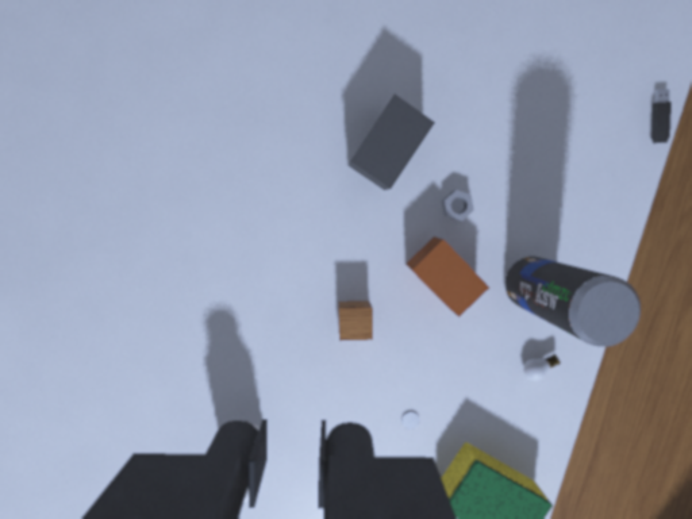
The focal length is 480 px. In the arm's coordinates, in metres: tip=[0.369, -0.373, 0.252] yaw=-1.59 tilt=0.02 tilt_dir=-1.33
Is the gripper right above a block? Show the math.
Block: pixel (356, 320)
Where the gripper would land: (316, 269)
Error right in the image ~ 0.038 m
Error up in the image ~ -0.043 m
Image right, in the arm's axes = (cos(yaw), sin(yaw)) = (cos(-1.59), sin(-1.59)) = (-0.019, -1.000)
Image up, in the arm's axes = (-sin(yaw), cos(yaw)) = (1.000, -0.019)
Move = error right * image right + error up * image up = 0.038 * (-0.019, -1.000) + (-0.043) * (1.000, -0.019) = (-0.044, -0.037) m
Target = tip + move = (0.369, -0.373) + (-0.044, -0.037) = (0.325, -0.410) m
Length of the move = sqrt((-0.044)**2 + (-0.037)**2) = 0.057 m
Lined up (within 0.02 m)? 0.057 >= 0.02, so no
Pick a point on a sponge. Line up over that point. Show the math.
Sponge: pixel (491, 488)
Where the gripper would land: (316, 269)
Error right in the image ~ 0.172 m
Error up in the image ~ -0.203 m
Image right, in the arm's axes = (cos(yaw), sin(yaw)) = (cos(-1.59), sin(-1.59)) = (-0.019, -1.000)
Image up, in the arm's axes = (-sin(yaw), cos(yaw)) = (1.000, -0.019)
Move = error right * image right + error up * image up = 0.172 * (-0.019, -1.000) + (-0.203) * (1.000, -0.019) = (-0.206, -0.168) m
Target = tip + move = (0.369, -0.373) + (-0.206, -0.168) = (0.163, -0.541) m
Length of the move = sqrt((-0.206)**2 + (-0.168)**2) = 0.266 m
Already lined up (within 0.02 m)? 0.266 >= 0.02, so no
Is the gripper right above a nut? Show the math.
Nut: pixel (464, 199)
Where the gripper would land: (316, 269)
Error right in the image ~ 0.139 m
Error up in the image ~ 0.072 m
Image right, in the arm's axes = (cos(yaw), sin(yaw)) = (cos(-1.59), sin(-1.59)) = (-0.019, -1.000)
Image up, in the arm's axes = (-sin(yaw), cos(yaw)) = (1.000, -0.019)
Move = error right * image right + error up * image up = 0.139 * (-0.019, -1.000) + 0.072 * (1.000, -0.019) = (0.069, -0.140) m
Target = tip + move = (0.369, -0.373) + (0.069, -0.140) = (0.438, -0.513) m
Length of the move = sqrt(0.069**2 + (-0.140)**2) = 0.156 m
Lined up (within 0.02 m)? 0.156 >= 0.02, so no
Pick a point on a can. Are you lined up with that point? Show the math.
Can: pixel (575, 299)
Where the gripper would land: (316, 269)
Error right in the image ~ 0.188 m
Error up in the image ~ 0.001 m
Image right, in the arm's axes = (cos(yaw), sin(yaw)) = (cos(-1.59), sin(-1.59)) = (-0.019, -1.000)
Image up, in the arm's axes = (-sin(yaw), cos(yaw)) = (1.000, -0.019)
Move = error right * image right + error up * image up = 0.188 * (-0.019, -1.000) + 0.001 * (1.000, -0.019) = (-0.003, -0.188) m
Target = tip + move = (0.369, -0.373) + (-0.003, -0.188) = (0.366, -0.561) m
Length of the move = sqrt((-0.003)**2 + (-0.188)**2) = 0.188 m
Lined up (within 0.02 m)? 0.188 >= 0.02, so no
